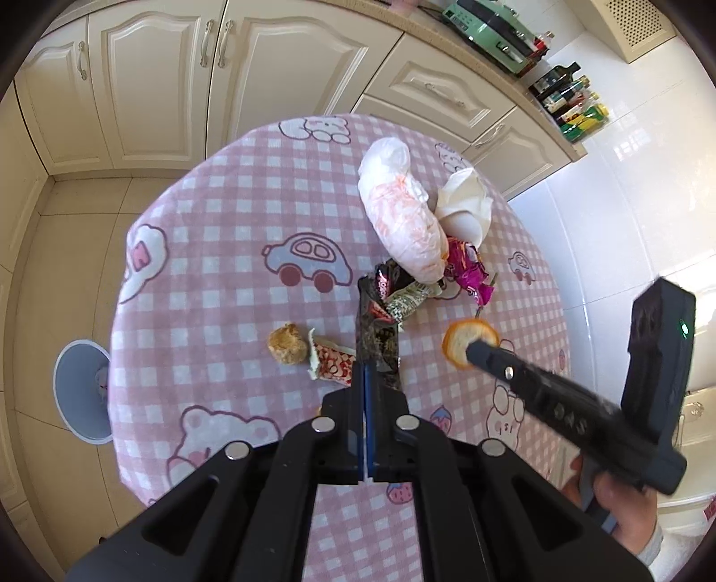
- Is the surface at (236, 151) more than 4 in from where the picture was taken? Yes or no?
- yes
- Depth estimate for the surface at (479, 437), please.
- 9.2 in
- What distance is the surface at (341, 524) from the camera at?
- 6.1 in
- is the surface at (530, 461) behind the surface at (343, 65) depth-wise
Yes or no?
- no
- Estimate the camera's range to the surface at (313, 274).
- 8.0 in
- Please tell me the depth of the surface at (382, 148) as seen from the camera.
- 7.9 in
